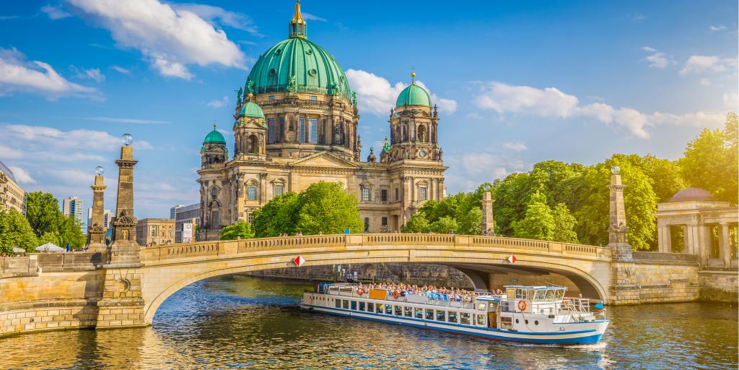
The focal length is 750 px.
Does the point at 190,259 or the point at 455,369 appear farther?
the point at 190,259

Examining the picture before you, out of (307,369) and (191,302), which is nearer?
(307,369)

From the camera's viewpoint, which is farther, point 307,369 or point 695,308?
point 695,308

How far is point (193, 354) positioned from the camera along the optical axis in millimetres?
33875

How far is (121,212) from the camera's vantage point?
39125mm

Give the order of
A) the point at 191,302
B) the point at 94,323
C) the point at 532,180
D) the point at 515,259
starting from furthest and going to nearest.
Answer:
1. the point at 532,180
2. the point at 191,302
3. the point at 515,259
4. the point at 94,323

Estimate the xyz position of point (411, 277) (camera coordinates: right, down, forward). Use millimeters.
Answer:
(4334, 9445, 77188)

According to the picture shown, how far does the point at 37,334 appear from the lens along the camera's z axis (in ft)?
118

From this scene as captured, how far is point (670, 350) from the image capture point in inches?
1391

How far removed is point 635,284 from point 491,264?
12860 millimetres

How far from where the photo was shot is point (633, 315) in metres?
46.9

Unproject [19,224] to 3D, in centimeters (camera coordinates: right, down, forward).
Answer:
(-3203, 360, 6888)

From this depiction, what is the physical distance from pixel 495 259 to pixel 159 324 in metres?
20.3

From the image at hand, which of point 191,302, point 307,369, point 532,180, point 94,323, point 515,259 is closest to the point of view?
point 307,369

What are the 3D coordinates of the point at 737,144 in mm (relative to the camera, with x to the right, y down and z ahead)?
(29172, -3235, 59656)

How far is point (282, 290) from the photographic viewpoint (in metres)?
71.3

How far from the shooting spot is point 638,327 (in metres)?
42.2

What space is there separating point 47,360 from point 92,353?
203cm

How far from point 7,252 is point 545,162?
5100cm

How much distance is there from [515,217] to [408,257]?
3254cm

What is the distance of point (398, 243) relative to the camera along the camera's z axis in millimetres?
44094

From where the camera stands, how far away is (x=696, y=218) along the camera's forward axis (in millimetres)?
56344

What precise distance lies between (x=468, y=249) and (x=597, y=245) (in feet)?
78.8
